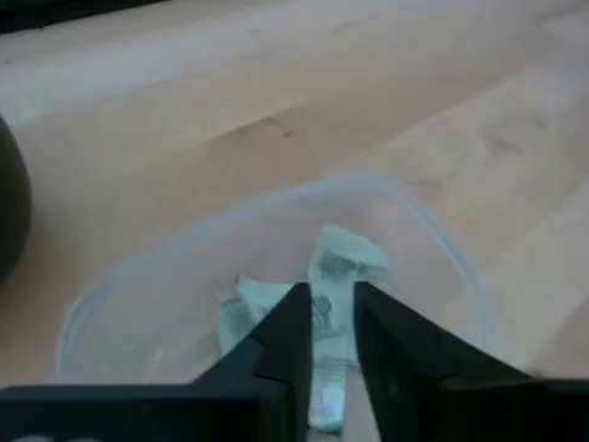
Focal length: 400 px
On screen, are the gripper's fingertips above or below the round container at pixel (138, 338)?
In the 2D image, the gripper's fingertips are above the round container at pixel (138, 338).
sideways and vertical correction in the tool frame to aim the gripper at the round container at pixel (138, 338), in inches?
You'd move 2.9 in left and 1.7 in down.
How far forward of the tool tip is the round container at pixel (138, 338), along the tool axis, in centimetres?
3.9 cm forward.
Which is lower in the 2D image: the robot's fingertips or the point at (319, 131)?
In the 2D image, the robot's fingertips appear lower than the point at (319, 131).
